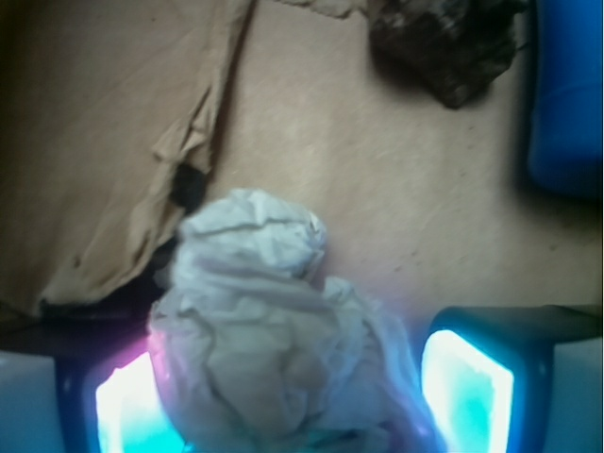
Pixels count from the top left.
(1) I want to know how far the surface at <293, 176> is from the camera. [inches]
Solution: 3.1 inches
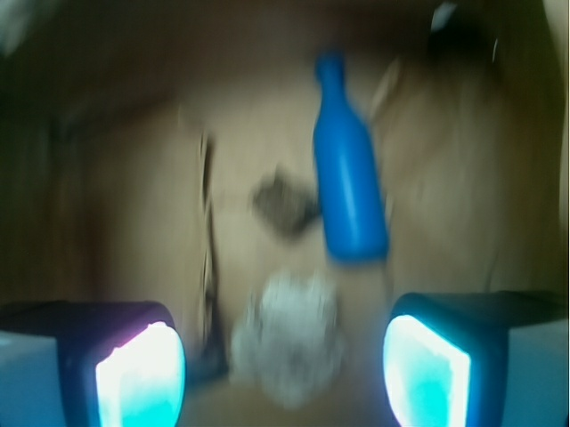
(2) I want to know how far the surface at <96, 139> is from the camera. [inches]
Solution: 7.7 inches
